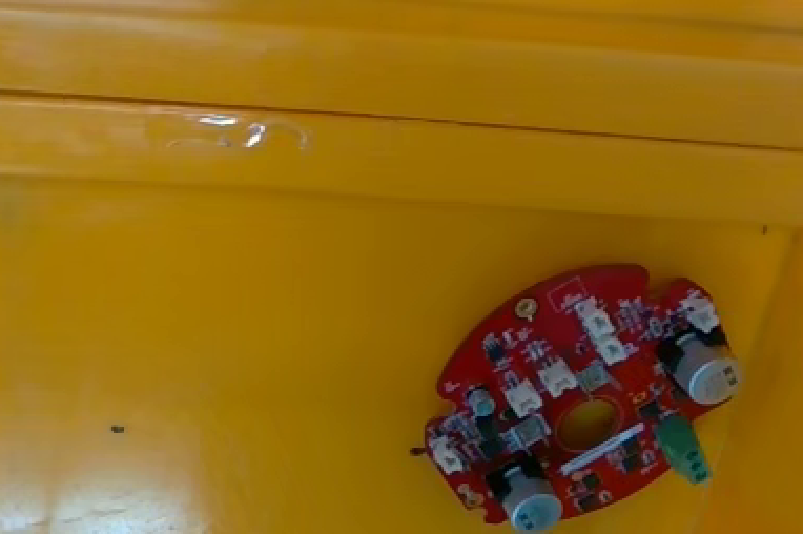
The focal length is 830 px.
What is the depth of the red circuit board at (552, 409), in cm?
23.6
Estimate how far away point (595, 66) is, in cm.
15.2
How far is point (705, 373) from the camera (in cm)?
22.6
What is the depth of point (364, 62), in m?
0.15
